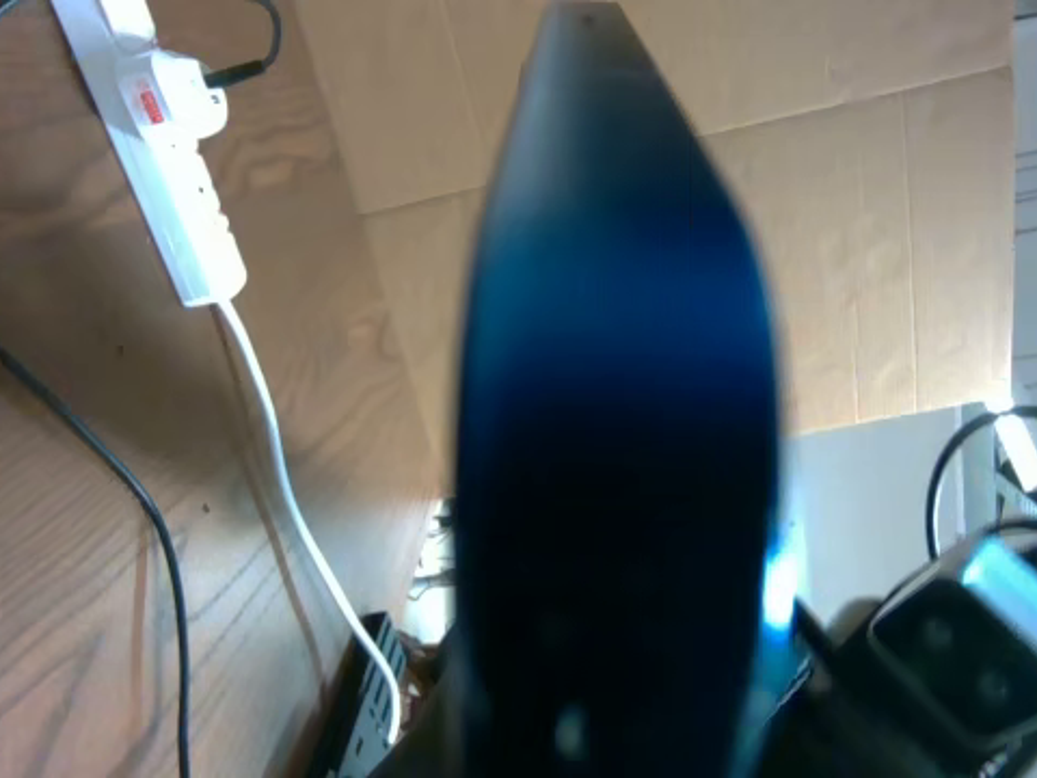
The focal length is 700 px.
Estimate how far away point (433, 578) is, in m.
0.881
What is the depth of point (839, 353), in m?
0.906
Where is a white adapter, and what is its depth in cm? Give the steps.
Position in the image: (163, 111)
Edges: (119, 160), (226, 113)
Size in pixels = sqrt((226 - 119)^2 + (160 - 113)^2) = 117 px
Real size: about 7.0 cm
Distance from the camera = focal length * real size / size in pixels = 700 * 7.0 / 117 = 41.9 cm
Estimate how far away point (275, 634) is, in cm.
49.6
